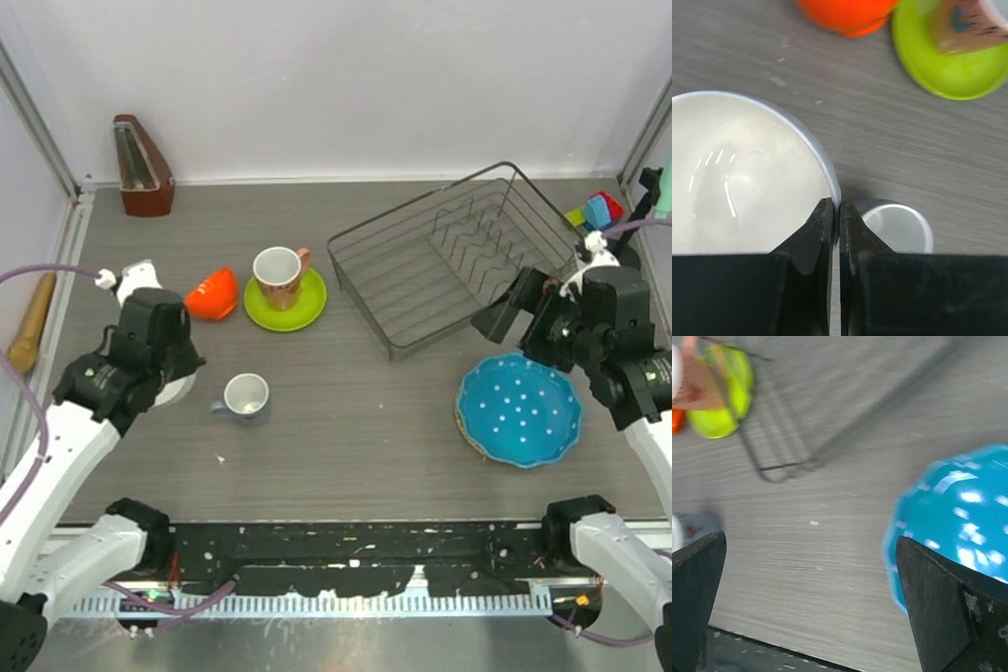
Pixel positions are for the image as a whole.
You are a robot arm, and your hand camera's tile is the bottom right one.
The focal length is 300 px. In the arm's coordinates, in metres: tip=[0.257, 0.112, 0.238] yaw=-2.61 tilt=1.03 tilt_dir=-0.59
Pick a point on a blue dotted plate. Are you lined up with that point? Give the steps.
Blue dotted plate: at (1006, 518)
Going straight down, the gripper lands at: (920, 522)
Offset right in the picture ~ 0.072 m
Offset up in the picture ~ 0.005 m
Picture right, in the arm's axes = (cos(yaw), sin(yaw)) = (cos(-2.61), sin(-2.61)) = (-0.862, -0.507)
Picture up, in the arm's axes = (-sin(yaw), cos(yaw)) = (0.507, -0.862)
Move = offset right * picture right + offset up * picture up = 0.072 * (-0.862, -0.507) + 0.005 * (0.507, -0.862) = (-0.060, -0.041) m
Goal = tip + move = (0.257, 0.112) + (-0.060, -0.041) = (0.197, 0.071) m
Distance to move = sqrt((-0.060)**2 + (-0.041)**2) = 0.073 m
Lined up (within 0.02 m)? 0.073 >= 0.02, so no
